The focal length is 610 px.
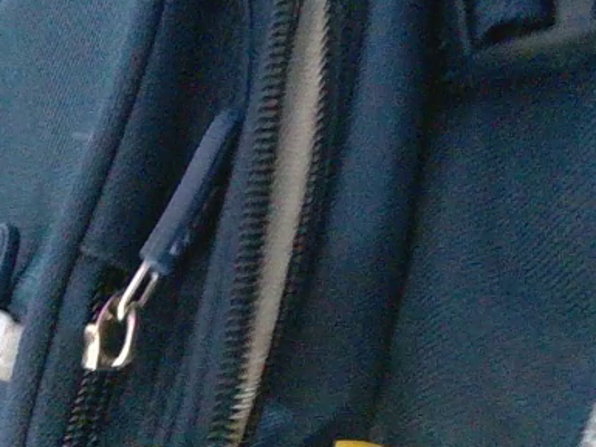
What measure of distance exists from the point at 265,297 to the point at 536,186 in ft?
0.146

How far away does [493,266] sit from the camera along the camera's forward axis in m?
0.097

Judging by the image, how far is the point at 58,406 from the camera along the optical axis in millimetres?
98

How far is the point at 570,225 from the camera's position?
0.304 ft

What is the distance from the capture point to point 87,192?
10.0 cm

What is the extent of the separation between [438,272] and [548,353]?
0.066ft

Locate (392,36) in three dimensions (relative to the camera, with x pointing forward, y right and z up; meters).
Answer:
(0.092, 0.014, 0.028)

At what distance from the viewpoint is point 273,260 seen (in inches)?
3.69

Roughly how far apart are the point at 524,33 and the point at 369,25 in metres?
0.022

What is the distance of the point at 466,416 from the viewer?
0.097m

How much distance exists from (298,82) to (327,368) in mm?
45

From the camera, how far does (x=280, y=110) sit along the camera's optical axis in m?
0.093

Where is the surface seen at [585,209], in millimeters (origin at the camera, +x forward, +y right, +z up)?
(92, 42, 2)

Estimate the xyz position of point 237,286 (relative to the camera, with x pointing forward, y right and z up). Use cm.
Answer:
(9.2, -0.9, -1.0)

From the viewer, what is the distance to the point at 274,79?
9.2cm

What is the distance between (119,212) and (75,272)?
0.013 metres

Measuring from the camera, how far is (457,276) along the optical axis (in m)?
0.099
